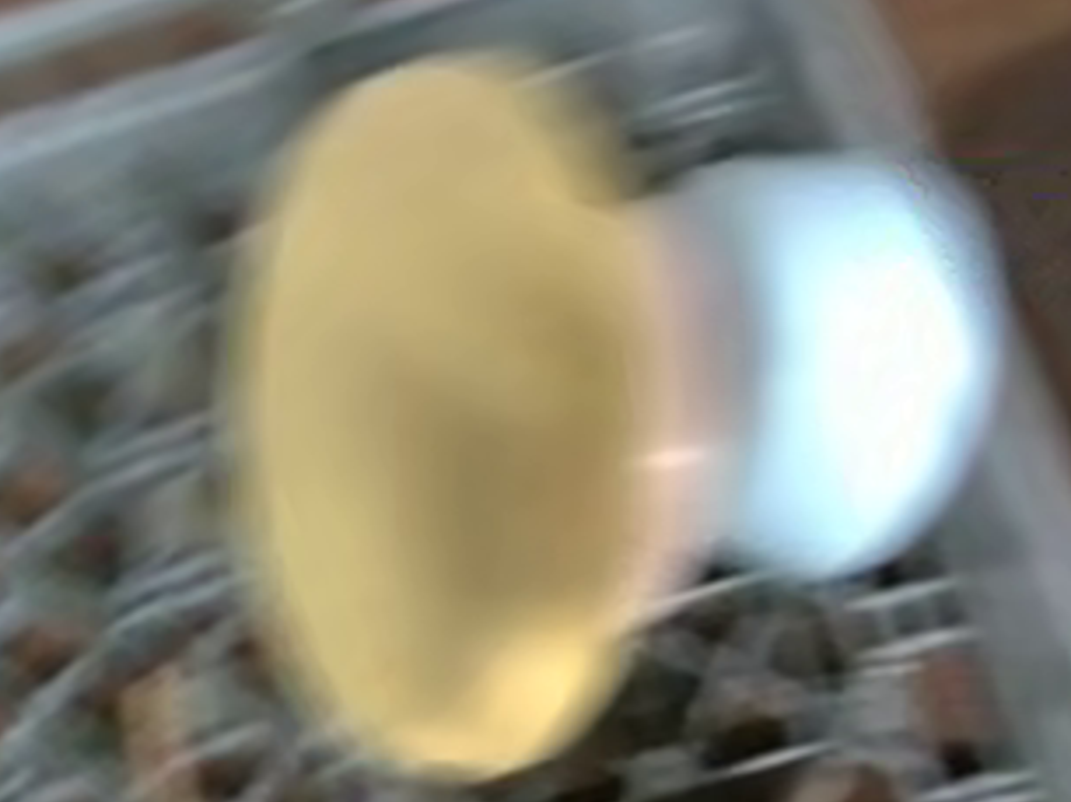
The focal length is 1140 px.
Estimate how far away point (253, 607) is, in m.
0.363
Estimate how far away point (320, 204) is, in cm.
29.5
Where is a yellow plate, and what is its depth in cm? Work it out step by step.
Location: (435, 390)
Opposite edges: (437, 61), (437, 772)
Span in the image = 772 - 61 = 711 px
True span ≈ 16.5 cm
Distance from the camera = focal length * true span / span in the image = 1140 * 16.5 / 711 = 26.5 cm
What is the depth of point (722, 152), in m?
0.400
